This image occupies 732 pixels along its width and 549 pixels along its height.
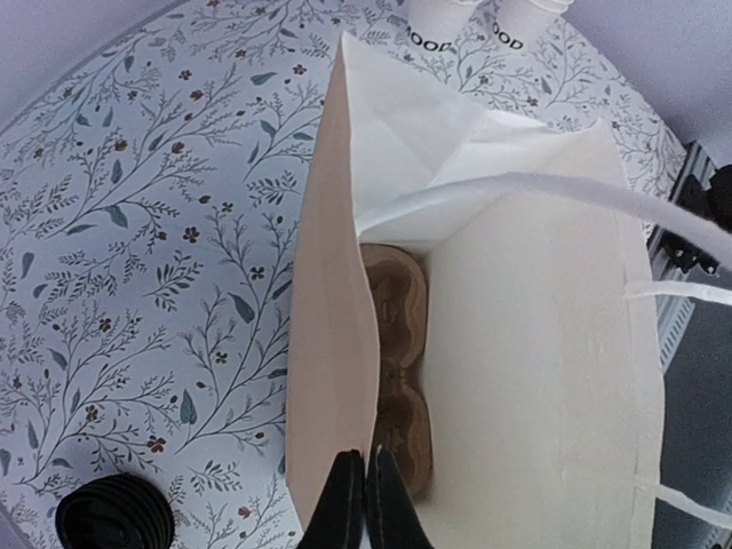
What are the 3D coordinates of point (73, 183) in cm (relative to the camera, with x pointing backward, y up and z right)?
(-35.2, 9.7, -32.8)

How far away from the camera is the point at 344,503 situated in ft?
0.223

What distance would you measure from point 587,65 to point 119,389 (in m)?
0.792

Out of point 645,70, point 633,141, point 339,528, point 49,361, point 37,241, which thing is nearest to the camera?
point 339,528

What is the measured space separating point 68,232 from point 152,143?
0.451 feet

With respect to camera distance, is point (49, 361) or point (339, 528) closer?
point (339, 528)

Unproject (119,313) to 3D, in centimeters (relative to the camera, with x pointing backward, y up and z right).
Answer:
(-33.1, -4.4, -23.9)

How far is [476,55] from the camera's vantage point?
1.560 ft

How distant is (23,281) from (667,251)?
2.736ft

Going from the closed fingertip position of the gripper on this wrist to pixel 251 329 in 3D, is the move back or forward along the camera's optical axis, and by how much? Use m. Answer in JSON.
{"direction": "forward", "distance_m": 0.255}

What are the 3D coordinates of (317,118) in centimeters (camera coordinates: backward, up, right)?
(-41.1, 16.8, -5.0)

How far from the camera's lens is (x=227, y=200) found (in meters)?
0.374

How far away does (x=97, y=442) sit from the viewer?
0.297 metres

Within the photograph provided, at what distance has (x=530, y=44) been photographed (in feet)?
1.520

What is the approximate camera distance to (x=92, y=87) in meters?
0.382

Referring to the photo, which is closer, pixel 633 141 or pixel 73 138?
pixel 73 138

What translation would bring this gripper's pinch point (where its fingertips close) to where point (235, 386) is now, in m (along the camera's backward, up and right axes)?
(-0.241, -0.056, -0.117)

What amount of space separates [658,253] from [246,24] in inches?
25.72

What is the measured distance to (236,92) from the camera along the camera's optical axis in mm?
406

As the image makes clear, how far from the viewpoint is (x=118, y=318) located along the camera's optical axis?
0.330 m

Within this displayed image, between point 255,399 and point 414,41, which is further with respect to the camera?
point 414,41

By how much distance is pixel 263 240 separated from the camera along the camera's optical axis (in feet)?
1.215

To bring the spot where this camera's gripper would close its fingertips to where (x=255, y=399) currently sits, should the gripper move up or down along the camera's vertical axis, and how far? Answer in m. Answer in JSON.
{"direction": "down", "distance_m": 0.068}

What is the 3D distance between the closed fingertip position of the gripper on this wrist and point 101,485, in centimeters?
28.4

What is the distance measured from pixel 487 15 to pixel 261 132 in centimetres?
41.3

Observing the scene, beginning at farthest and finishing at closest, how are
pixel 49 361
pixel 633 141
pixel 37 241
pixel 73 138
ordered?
pixel 633 141
pixel 73 138
pixel 37 241
pixel 49 361

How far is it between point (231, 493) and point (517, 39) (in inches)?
25.63
